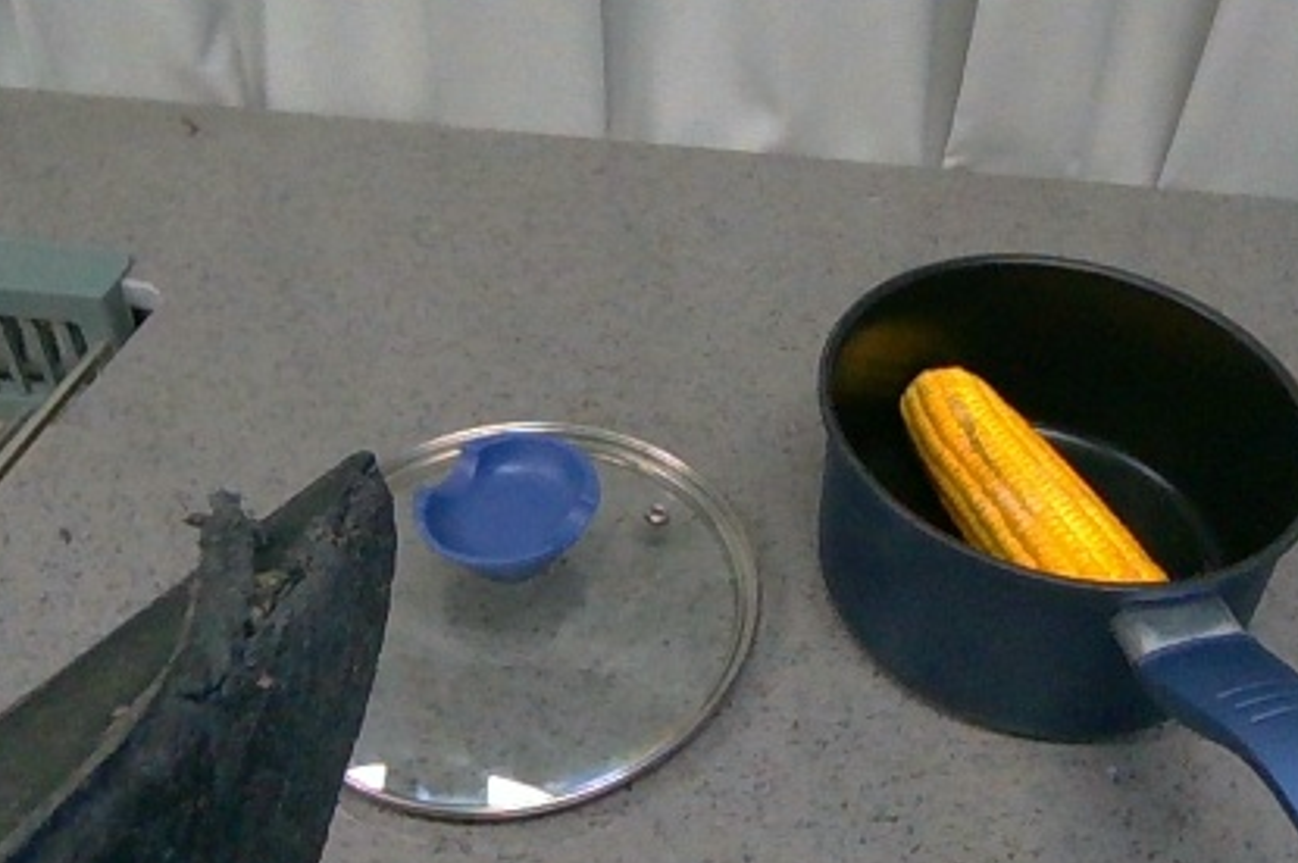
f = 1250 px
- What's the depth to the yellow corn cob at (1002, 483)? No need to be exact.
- 43 cm
